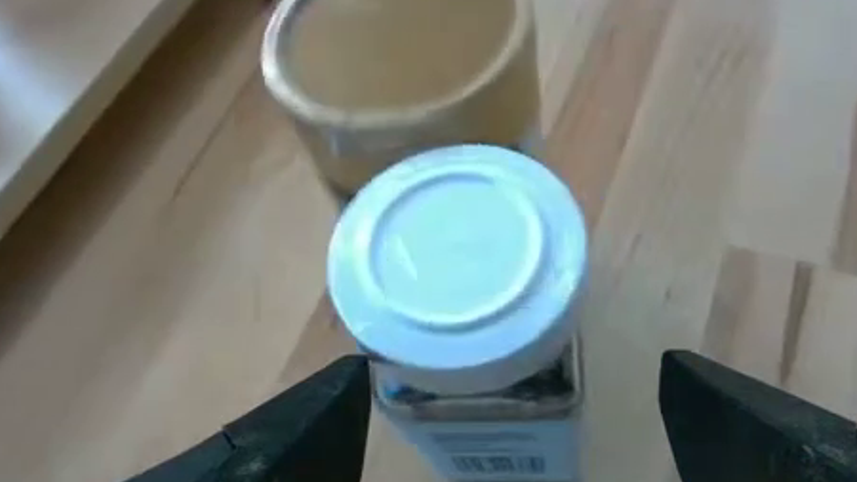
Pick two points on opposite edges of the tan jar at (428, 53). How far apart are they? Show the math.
True size ≈ 5.6 cm
Endpoints: (272, 98), (534, 24)
Size in pixels = √((534 − 272)² + (98 − 24)²) = 272 px
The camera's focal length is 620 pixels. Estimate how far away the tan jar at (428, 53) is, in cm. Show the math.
Distance = focal length × true size ÷ size in pixels = 620 × 5.6 ÷ 272 = 12.8 cm
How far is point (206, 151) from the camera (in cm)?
28.2
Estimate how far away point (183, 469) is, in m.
0.066
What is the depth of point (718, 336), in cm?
20.4
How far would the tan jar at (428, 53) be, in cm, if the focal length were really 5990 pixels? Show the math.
Distance = focal length × true size ÷ size in pixels = 5990 × 5.6 ÷ 272 = 123.3 cm
